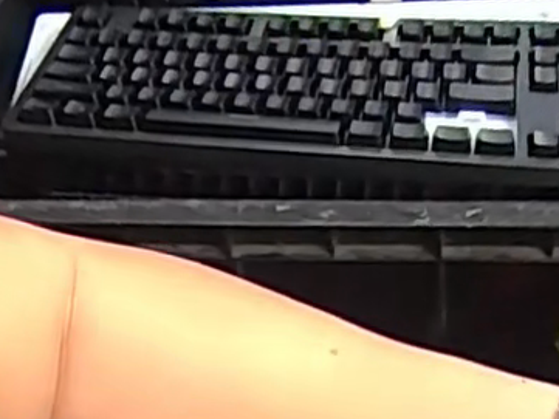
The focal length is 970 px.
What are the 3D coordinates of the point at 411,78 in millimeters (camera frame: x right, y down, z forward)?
(78, -78, 567)

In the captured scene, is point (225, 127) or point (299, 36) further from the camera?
point (299, 36)

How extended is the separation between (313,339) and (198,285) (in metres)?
0.049

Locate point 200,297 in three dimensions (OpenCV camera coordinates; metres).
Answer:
(-0.029, 0.033, 0.360)

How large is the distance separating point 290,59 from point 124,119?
0.105 m

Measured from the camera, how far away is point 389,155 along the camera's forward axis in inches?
20.90

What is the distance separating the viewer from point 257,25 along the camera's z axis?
2.041 ft

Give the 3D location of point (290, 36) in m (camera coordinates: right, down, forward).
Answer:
(0.007, -0.108, 0.608)

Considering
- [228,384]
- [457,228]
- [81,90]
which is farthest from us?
[81,90]

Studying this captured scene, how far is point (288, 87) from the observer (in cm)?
57.4

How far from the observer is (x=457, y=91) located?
554mm

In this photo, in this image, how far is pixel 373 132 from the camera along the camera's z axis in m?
0.539

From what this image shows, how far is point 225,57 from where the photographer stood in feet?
1.943

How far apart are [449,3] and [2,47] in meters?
0.316

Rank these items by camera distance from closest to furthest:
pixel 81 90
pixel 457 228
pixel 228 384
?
1. pixel 228 384
2. pixel 457 228
3. pixel 81 90

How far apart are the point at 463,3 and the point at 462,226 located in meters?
0.214

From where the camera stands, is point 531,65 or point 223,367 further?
point 531,65

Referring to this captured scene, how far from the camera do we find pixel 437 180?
0.529 m

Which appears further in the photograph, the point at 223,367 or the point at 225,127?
the point at 225,127

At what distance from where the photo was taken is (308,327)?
35.6 cm

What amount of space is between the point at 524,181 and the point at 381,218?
0.080 metres

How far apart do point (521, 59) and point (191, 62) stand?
7.84 inches

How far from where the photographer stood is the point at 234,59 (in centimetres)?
59.2
